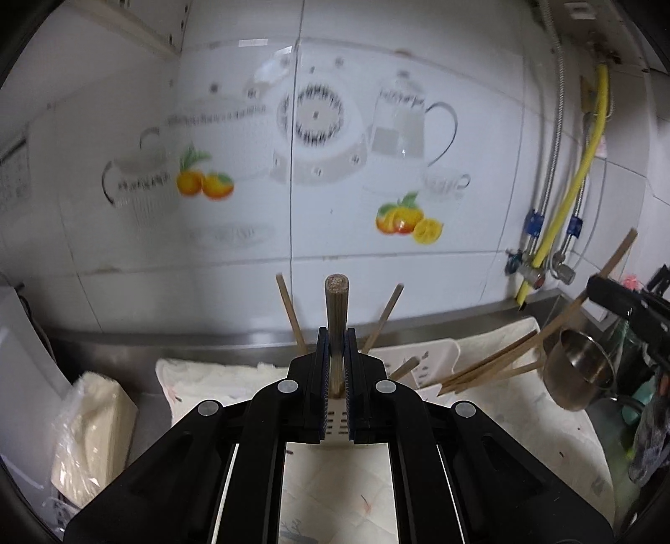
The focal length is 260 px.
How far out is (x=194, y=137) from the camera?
206mm

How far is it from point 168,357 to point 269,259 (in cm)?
20.7

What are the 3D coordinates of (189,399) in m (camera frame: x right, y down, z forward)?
(-0.218, 0.191, 0.300)

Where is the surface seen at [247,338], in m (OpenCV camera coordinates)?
(-0.121, 0.092, 0.326)

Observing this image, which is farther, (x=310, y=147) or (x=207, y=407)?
(x=310, y=147)

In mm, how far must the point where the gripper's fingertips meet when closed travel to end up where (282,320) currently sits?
224

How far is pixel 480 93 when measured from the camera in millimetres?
238

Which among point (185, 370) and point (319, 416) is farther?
point (185, 370)

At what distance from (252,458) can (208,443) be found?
0.013 m

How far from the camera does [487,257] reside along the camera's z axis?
374 mm

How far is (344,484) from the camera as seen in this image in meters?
0.246

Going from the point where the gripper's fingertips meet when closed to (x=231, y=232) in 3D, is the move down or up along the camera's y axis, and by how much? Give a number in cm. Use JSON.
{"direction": "up", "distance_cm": 7.6}

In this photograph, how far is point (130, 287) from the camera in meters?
0.261

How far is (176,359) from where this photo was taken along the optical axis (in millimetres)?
294

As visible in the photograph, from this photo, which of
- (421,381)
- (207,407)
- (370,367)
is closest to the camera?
(207,407)

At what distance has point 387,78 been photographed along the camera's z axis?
8.54 inches

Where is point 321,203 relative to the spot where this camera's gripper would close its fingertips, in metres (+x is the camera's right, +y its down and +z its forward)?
(-0.017, -0.108, 0.144)

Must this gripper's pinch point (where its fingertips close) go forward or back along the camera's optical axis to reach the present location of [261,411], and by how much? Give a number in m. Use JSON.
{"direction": "back", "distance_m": 0.069}

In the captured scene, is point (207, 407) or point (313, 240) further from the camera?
point (313, 240)

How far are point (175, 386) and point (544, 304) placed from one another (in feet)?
2.464

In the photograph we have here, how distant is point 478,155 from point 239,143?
293mm

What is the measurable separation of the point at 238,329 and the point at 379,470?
0.276m

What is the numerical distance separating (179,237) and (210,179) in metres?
0.077

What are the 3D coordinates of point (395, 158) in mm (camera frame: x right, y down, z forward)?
(65, -125, 266)

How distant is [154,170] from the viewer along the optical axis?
20.8 centimetres

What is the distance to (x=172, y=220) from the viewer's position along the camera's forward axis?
24.1 centimetres

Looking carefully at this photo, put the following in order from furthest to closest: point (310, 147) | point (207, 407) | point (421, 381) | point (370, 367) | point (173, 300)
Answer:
point (421, 381) → point (173, 300) → point (310, 147) → point (370, 367) → point (207, 407)
